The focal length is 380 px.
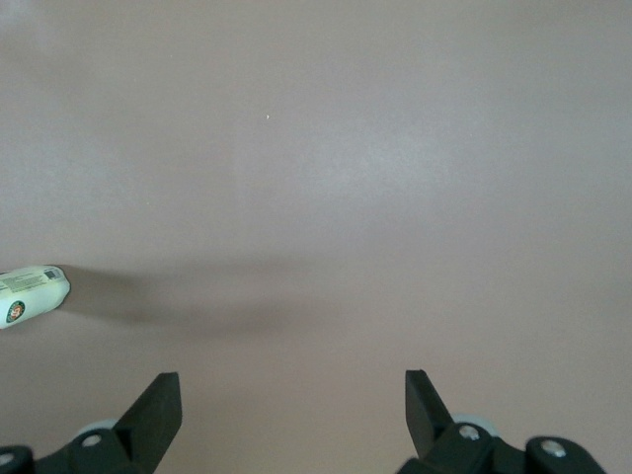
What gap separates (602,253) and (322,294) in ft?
1.482

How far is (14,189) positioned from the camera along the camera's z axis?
1.941 feet

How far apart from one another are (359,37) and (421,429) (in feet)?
1.895

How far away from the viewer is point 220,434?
0.631 meters

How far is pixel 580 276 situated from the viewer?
0.607 m

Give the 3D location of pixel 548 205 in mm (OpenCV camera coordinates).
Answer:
(362, -51, 596)

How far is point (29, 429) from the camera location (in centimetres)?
63.0

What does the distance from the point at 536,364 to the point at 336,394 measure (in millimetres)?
332

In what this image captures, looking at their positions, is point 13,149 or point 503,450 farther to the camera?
point 13,149

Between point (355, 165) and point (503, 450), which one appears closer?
point (503, 450)

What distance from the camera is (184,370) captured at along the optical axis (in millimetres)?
620

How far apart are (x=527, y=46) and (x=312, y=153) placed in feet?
1.193

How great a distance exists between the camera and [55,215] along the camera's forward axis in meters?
0.596

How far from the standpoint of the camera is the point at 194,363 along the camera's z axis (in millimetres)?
619

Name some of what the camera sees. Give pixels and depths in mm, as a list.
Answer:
- can (31,295): 512 mm

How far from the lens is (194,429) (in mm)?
630

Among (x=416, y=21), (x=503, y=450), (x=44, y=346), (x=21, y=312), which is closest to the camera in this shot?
(x=503, y=450)

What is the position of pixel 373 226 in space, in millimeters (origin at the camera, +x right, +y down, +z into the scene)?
(86, -19, 598)
